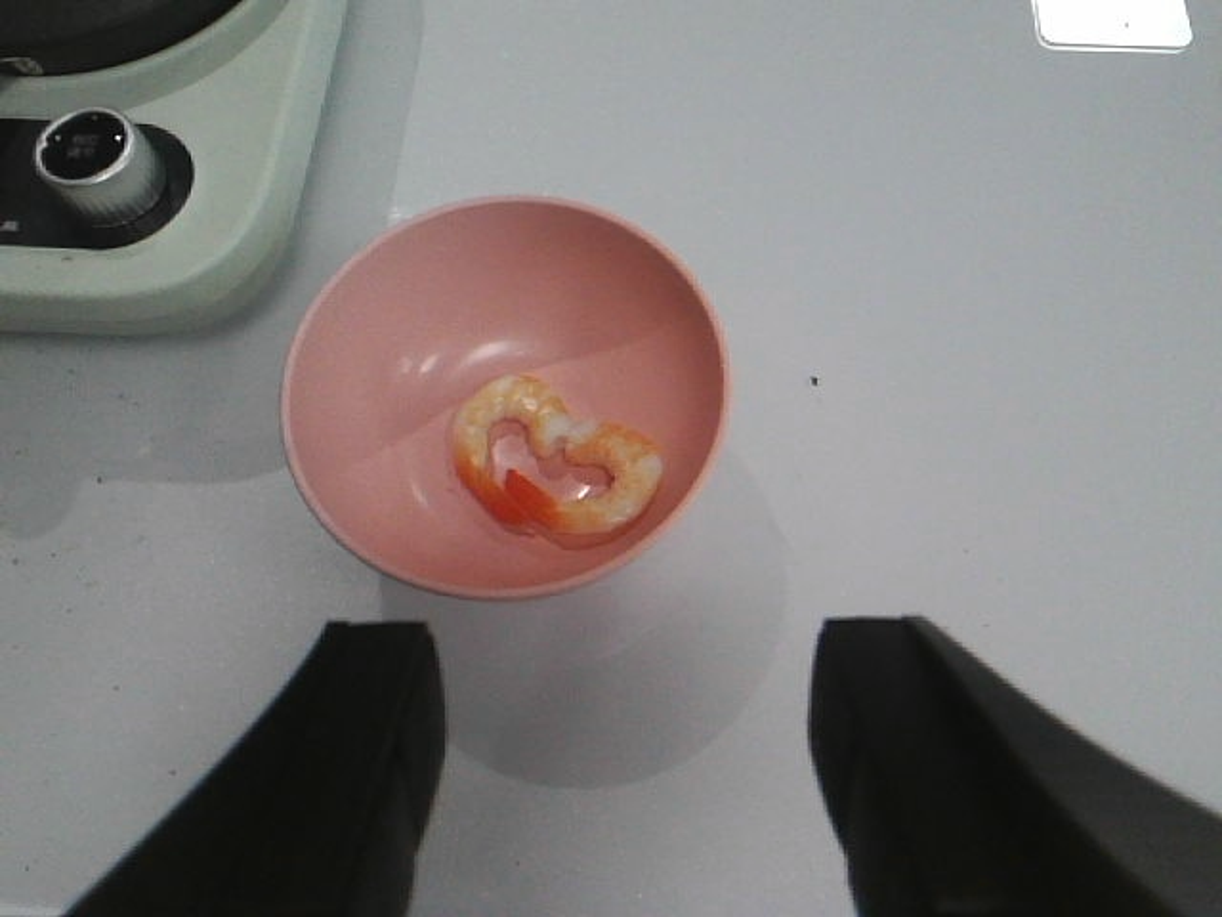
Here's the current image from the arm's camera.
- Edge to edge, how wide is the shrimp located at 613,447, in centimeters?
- 4.2 cm wide.
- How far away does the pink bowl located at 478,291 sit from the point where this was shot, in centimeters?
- 32.5 cm from the camera.
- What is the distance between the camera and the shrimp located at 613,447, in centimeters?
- Maybe 31.6 cm.
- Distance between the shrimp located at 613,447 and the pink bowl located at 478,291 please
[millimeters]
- Estimated: 72 mm.
